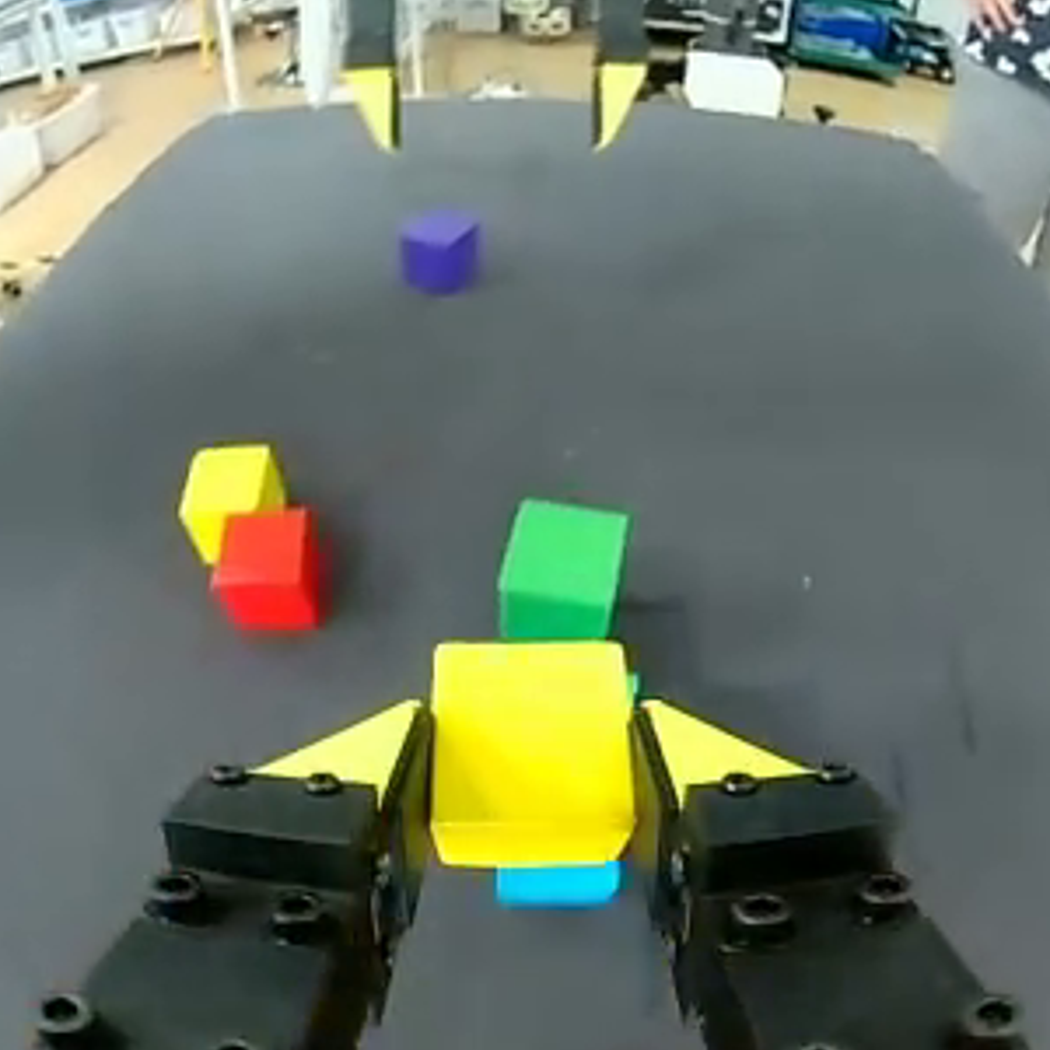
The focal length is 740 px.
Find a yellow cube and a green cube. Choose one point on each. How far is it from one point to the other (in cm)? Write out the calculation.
Yellow cube: pixel (236, 477), depth: about 24.9 cm
Green cube: pixel (554, 582), depth: about 18.9 cm
Offset across the image: about 11.7 cm
Depth offset = 24.9 - 18.9 = 6.0 cm
Straight-line distance = sqrt(offset across the image^2 + depth offset^2) = sqrt(11.7^2 + 6.0^2) = 13.1 cm
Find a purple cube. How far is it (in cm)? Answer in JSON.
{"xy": [439, 239], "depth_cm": 36.8}
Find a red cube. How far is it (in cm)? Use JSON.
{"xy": [267, 582], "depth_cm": 22.0}
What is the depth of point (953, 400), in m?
0.34
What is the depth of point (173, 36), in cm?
336.5
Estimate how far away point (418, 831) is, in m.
0.09
